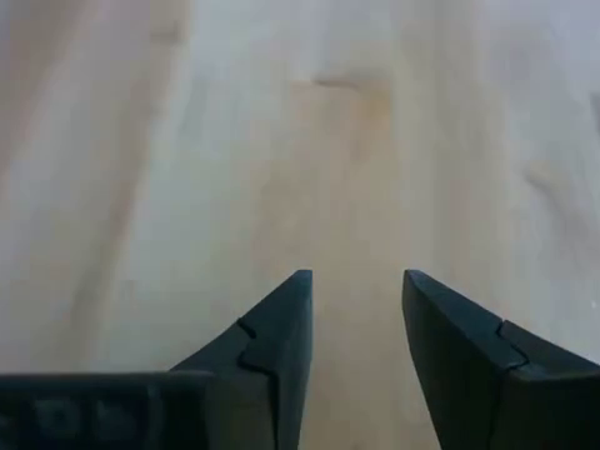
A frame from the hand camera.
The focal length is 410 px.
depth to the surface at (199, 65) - 16.5 centimeters
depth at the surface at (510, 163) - 15.2 centimeters
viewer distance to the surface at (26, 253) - 13.1 centimeters
